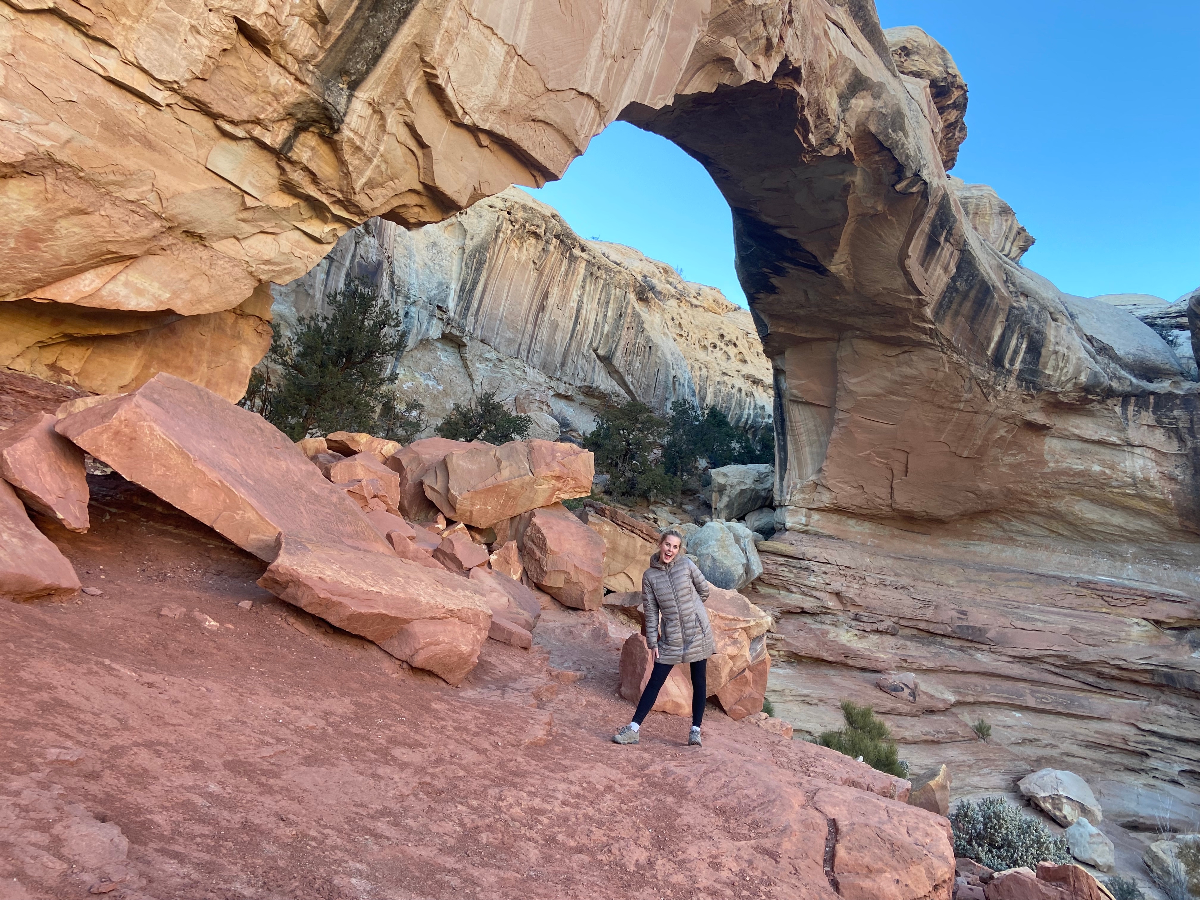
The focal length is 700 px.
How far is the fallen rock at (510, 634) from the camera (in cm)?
599.2
